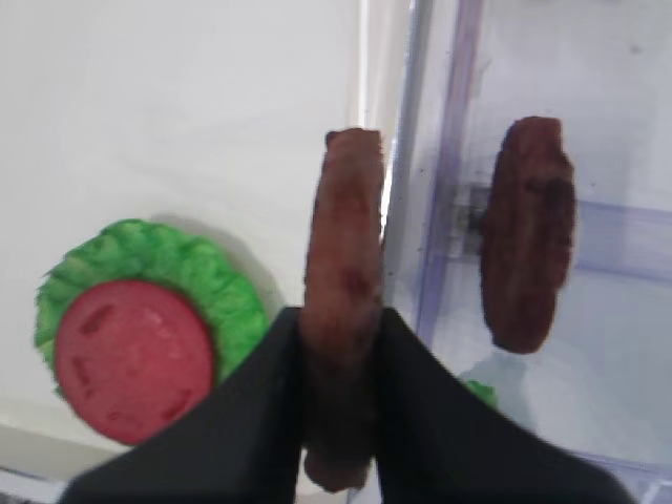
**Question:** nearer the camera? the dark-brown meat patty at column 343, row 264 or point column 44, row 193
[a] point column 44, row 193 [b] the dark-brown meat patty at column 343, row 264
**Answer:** [b]

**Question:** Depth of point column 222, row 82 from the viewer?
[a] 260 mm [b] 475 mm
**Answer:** [a]

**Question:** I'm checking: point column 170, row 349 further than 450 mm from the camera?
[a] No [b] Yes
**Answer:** [a]

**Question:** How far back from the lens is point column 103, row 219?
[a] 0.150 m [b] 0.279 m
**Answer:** [b]

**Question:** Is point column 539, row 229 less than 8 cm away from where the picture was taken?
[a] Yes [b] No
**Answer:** [b]

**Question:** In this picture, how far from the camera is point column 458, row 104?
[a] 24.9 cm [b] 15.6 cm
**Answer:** [a]

